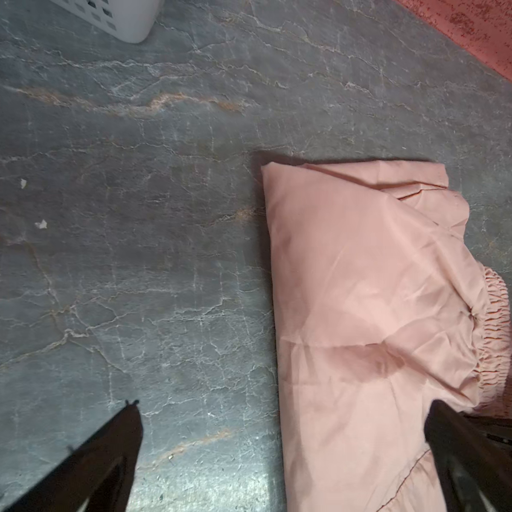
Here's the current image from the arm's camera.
<question>how far till the fingertips are even with the white perforated basket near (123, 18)</question>
<answer>197 millimeters.</answer>
<question>Is the white perforated basket leftward or rightward of the gripper?</question>
<answer>Left.</answer>
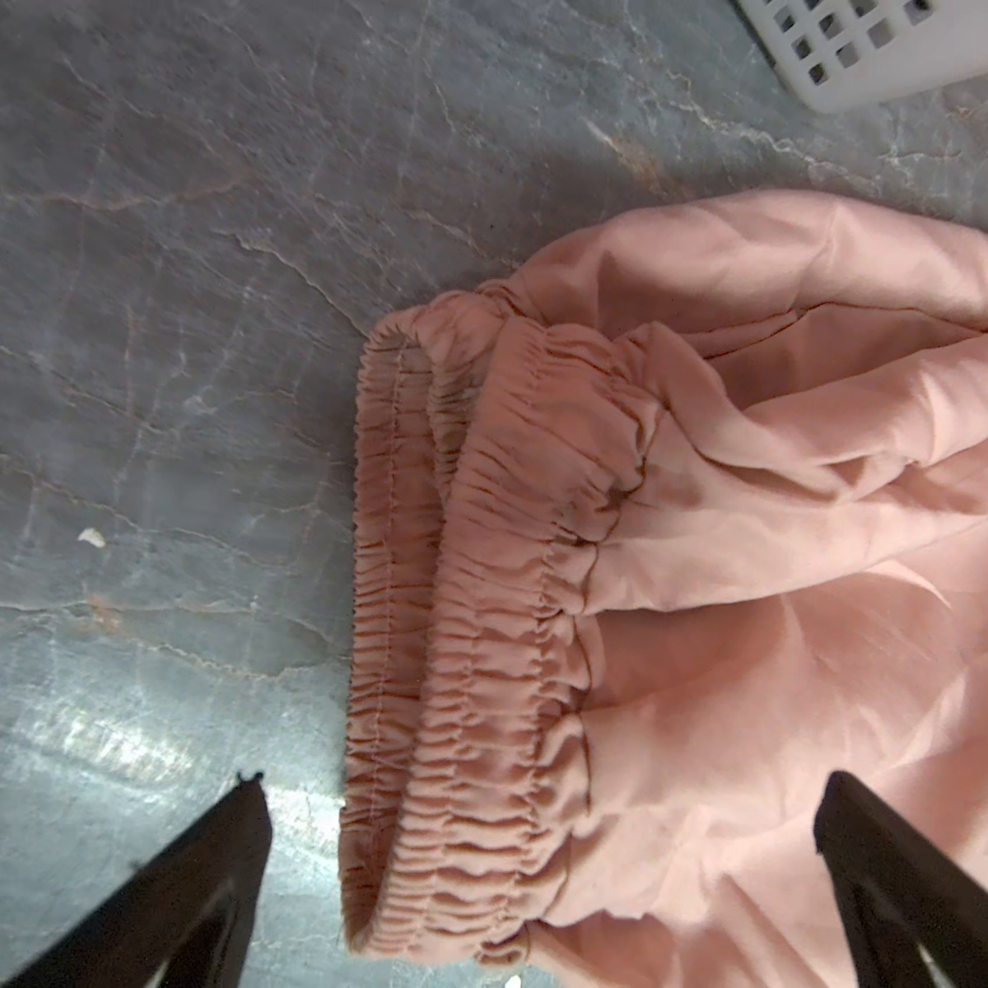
<question>how far till the fingertips are even with the white perforated plastic basket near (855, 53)</question>
<answer>160 millimeters.</answer>
<question>Is the white perforated plastic basket leftward or rightward of the gripper?</question>
<answer>Right.</answer>
